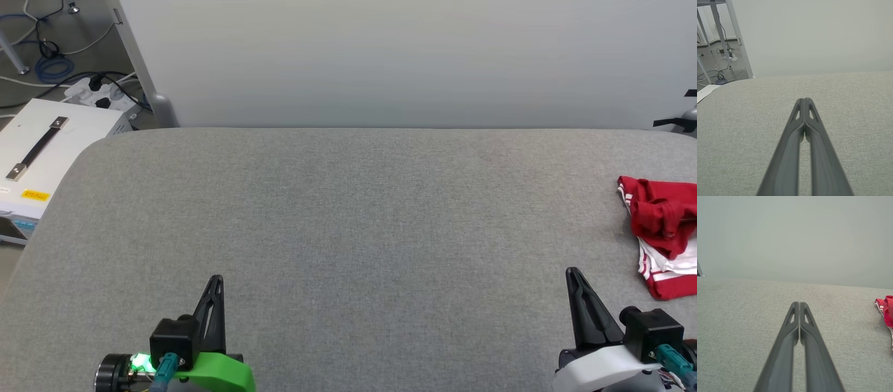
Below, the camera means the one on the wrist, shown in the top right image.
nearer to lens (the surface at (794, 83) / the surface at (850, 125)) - the surface at (850, 125)
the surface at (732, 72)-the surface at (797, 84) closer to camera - the surface at (797, 84)
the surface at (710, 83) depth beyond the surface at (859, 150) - 1080mm
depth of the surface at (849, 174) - 194mm
